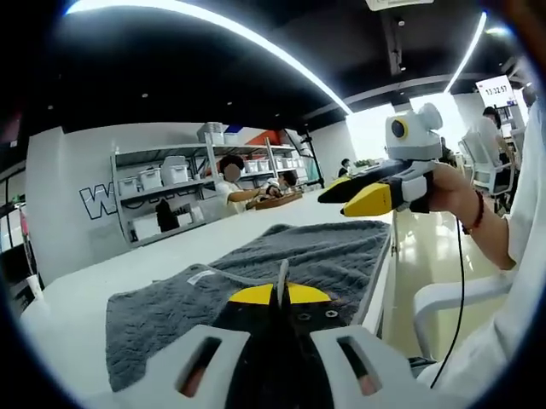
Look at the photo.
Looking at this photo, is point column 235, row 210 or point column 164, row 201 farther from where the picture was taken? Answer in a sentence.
Between point column 235, row 210 and point column 164, row 201, the one lying at greater depth is point column 164, row 201.
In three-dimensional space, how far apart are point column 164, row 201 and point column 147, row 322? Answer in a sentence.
In the real scene, point column 164, row 201 and point column 147, row 322 are separated by 255.6 cm, point to point.
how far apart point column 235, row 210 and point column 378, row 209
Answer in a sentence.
Measured in 3D, the distance from point column 235, row 210 to point column 378, row 209 is 156.3 cm.
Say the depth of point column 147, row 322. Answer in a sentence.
By my estimate, point column 147, row 322 is 14.9 cm from the camera.
